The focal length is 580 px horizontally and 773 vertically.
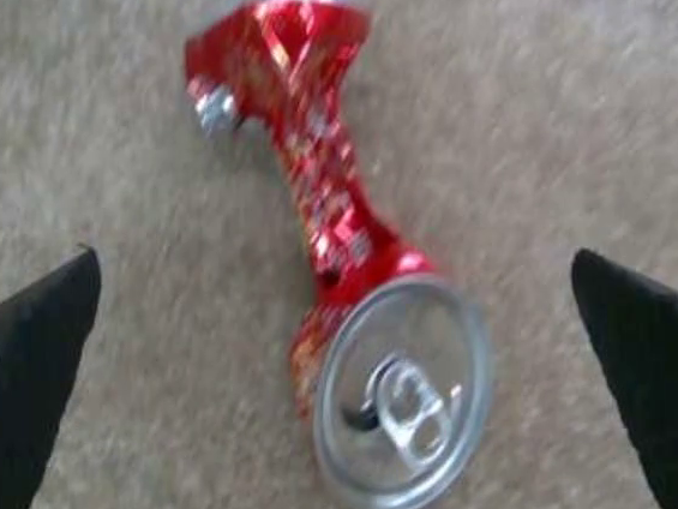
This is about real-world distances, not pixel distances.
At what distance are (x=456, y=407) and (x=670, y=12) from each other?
0.495ft

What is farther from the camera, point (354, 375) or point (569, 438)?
point (569, 438)

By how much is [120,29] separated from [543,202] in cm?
14.7

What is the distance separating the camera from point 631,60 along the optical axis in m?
0.215

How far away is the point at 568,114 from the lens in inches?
8.12

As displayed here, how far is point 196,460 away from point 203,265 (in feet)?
0.144

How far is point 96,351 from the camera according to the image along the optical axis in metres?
0.164

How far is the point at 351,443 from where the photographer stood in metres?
0.146

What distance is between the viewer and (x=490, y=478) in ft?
0.572

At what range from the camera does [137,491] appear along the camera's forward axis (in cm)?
15.8

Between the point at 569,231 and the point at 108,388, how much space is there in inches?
5.95

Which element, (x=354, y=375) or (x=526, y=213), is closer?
(x=354, y=375)

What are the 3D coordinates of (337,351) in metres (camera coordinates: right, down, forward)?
(-0.001, 0.018, 0.144)

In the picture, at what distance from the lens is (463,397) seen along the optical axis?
0.502ft

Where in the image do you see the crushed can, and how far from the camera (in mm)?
(339, 251), 154 mm

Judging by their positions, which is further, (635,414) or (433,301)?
(433,301)

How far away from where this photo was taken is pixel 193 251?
17.5 cm

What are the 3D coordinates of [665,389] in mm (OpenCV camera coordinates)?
(54, 17, 99)
